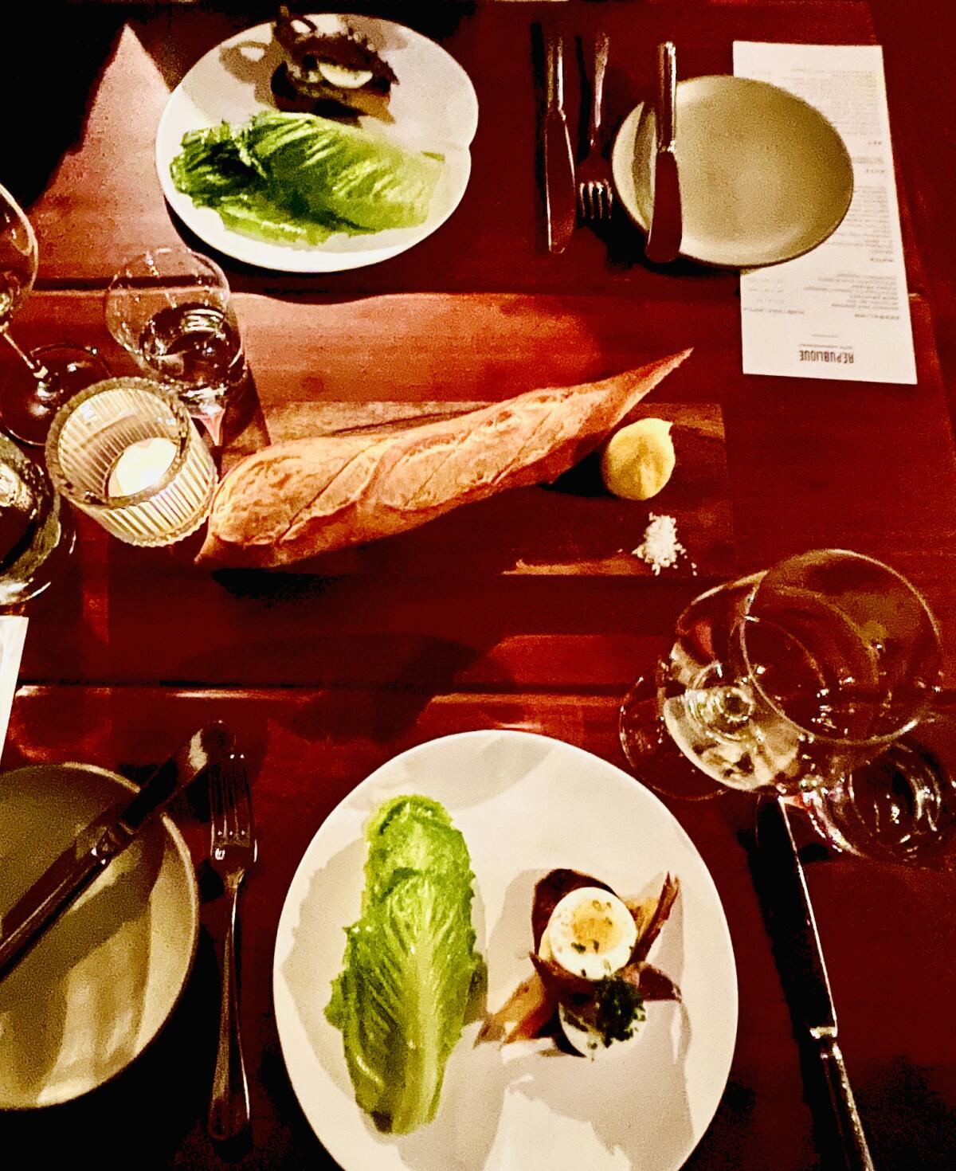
(1) How wide is the white ceramic plate at (248, 92) from the gripper's point of view?
Solution: 23.7 centimetres
(2) how long the printed menu card at (860, 252) in real life
Solution: 23.6 centimetres
(3) Determine whether the salad plate with lettuce at (315, 156) is narrower than 10 centimetres. Yes or no?
Solution: no
(4) Need the crusty baguette at (409, 470)'s length.
Solution: 31.4 centimetres
